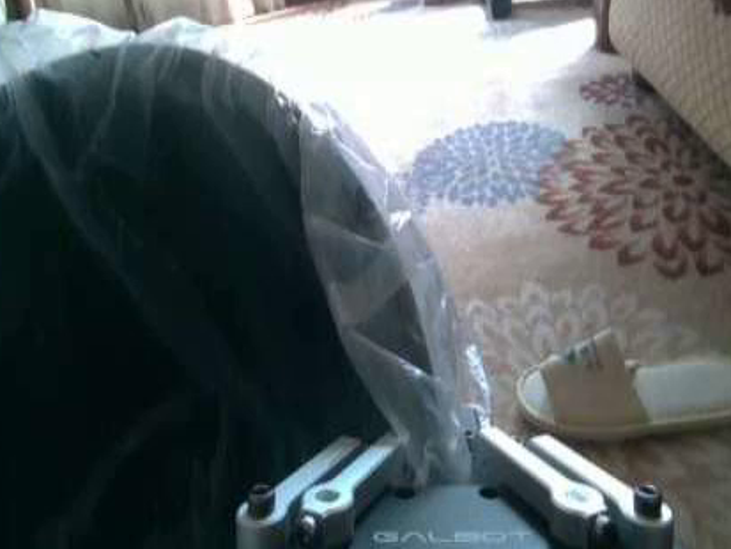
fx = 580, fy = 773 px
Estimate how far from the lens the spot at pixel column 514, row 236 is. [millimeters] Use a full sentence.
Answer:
Looking through the camera, the spot at pixel column 514, row 236 is about 1035 mm away.
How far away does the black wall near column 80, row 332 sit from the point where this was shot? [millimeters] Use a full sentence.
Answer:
The distance between the camera and the black wall near column 80, row 332 comes out to 218 mm.
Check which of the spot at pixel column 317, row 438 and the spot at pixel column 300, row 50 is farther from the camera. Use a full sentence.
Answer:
In terms of distance to the camera, between the spot at pixel column 317, row 438 and the spot at pixel column 300, row 50 the larger belongs to the spot at pixel column 300, row 50.
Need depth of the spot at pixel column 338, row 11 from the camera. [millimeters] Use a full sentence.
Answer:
The camera sees the spot at pixel column 338, row 11 at a depth of 2860 mm.
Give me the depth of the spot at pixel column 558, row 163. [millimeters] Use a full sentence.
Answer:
Seen from the camera, the spot at pixel column 558, row 163 lies at a depth of 1214 mm.
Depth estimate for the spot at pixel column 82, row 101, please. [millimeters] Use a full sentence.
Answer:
From the look of it, the spot at pixel column 82, row 101 is 203 mm from the camera.
